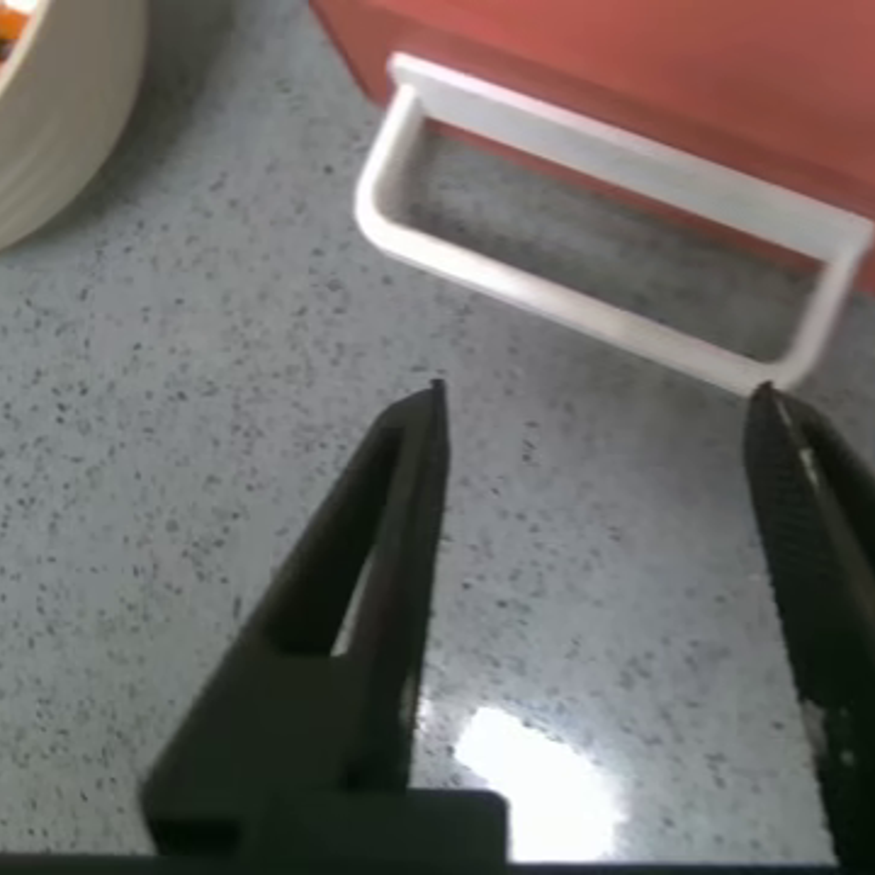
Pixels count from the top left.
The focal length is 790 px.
From end to end, how long is the white handle (mm)? Digits only. 152
teleop here, will the white handle fit between the pads at 130 millimetres open? Return a boolean. True
please estimate depth for the white handle
Report lengths in mm. Digits only. 239
